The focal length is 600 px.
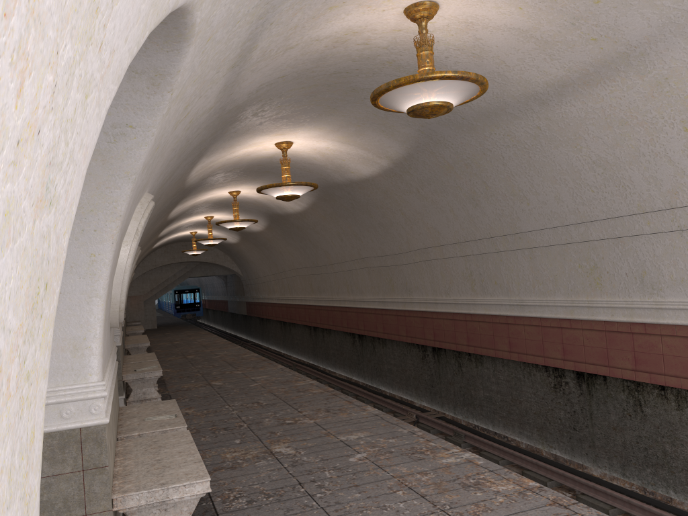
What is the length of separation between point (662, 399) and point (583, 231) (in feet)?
6.88

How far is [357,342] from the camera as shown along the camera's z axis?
51.0 ft

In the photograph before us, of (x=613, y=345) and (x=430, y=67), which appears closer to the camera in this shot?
(x=430, y=67)

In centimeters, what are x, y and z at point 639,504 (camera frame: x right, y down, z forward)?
(302, 252, 610)

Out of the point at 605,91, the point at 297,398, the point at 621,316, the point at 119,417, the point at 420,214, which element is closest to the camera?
the point at 605,91

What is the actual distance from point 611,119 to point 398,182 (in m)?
4.60

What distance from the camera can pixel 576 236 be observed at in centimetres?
741

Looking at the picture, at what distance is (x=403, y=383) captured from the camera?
42.7ft

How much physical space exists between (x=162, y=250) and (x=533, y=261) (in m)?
22.0

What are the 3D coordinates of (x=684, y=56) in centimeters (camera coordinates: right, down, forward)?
(281, -166, 490)

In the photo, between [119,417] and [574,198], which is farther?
[574,198]

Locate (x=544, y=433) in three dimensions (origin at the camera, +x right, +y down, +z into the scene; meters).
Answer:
(2.90, 2.54, 8.61)

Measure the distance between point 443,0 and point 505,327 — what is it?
551 cm

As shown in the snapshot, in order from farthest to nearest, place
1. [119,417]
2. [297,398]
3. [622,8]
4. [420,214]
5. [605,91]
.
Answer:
[420,214], [297,398], [119,417], [605,91], [622,8]

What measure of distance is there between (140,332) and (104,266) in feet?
59.8

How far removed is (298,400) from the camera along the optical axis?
874cm

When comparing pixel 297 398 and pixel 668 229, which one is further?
pixel 297 398

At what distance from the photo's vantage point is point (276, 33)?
446 cm

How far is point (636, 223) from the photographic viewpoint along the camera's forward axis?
21.3 feet

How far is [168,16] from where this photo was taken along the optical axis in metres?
2.29

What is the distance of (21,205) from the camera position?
2.28 ft

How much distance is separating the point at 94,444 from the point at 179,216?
13.0m

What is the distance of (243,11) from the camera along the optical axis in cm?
328
